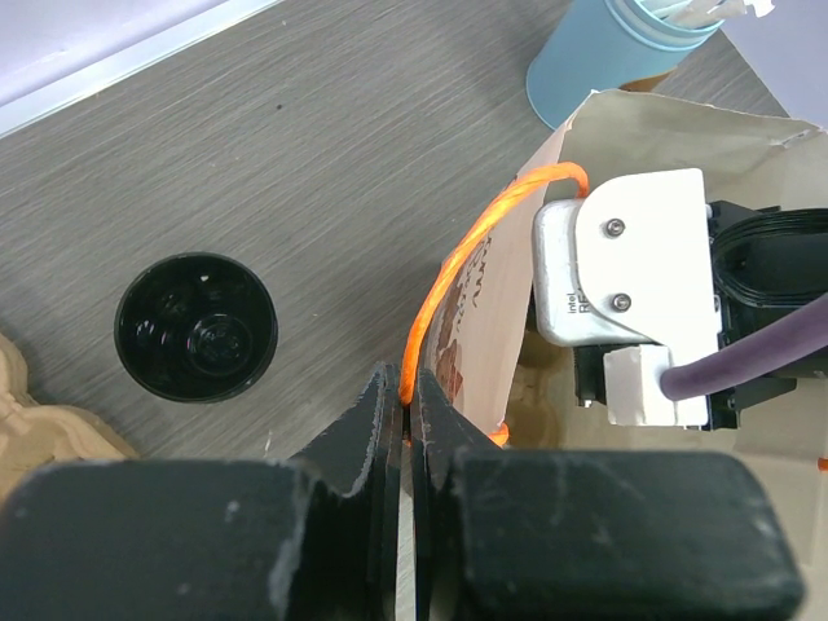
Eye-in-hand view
- For an observer opposite the camera and looking at it, does the black cup @ (x=197, y=329) appear to the right of the light-blue cup @ (x=608, y=44)?
- Yes.
- To bring the black cup @ (x=197, y=329) horizontally closer to the light-blue cup @ (x=608, y=44), is moving it leftward in the image the wrong way?
- Yes.
- Is the paper bag @ (x=757, y=162) most distant from the left or right edge of the photo?
- Left.
- Turn the image upside down: which of the light-blue cup @ (x=608, y=44) or the black cup @ (x=197, y=329) would now appear lower?
- The light-blue cup.
